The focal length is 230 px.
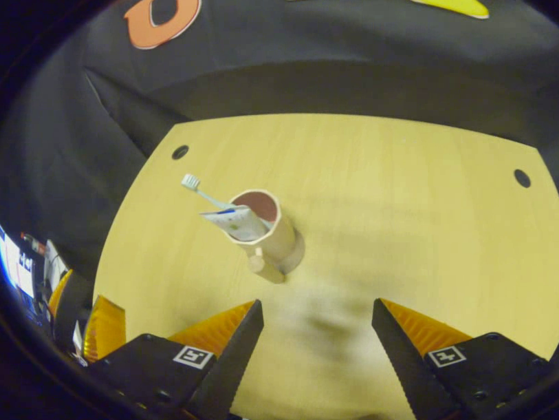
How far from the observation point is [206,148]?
1.757 feet

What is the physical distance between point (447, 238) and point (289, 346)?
298mm

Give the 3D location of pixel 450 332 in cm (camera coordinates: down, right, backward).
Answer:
(7.1, 8.5, -7.4)

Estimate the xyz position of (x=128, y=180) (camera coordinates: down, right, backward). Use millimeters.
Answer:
(-117, -493, -605)

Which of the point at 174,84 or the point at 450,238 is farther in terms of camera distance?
the point at 174,84

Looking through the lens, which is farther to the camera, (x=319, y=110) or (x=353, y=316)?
(x=319, y=110)

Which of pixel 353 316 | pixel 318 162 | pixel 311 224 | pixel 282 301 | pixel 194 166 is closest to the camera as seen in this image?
pixel 353 316

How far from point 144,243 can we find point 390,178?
51.8cm

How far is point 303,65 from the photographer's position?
33.6 centimetres

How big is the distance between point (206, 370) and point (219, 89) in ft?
1.815

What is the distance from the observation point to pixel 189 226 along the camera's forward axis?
41.8 cm

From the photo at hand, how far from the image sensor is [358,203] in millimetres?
348

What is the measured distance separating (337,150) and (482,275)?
0.363 metres

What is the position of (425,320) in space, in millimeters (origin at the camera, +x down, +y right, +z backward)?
(71, 81, -94)

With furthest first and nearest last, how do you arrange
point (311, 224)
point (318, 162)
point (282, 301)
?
1. point (318, 162)
2. point (311, 224)
3. point (282, 301)

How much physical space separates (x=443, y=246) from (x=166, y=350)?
355 mm

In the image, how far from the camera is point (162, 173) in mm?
536

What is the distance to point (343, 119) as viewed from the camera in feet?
1.506

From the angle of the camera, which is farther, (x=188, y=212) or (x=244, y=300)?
(x=188, y=212)

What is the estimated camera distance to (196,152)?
540mm

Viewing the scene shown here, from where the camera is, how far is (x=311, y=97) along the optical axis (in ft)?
1.357

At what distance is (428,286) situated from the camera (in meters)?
0.247

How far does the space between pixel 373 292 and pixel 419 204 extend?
177 millimetres
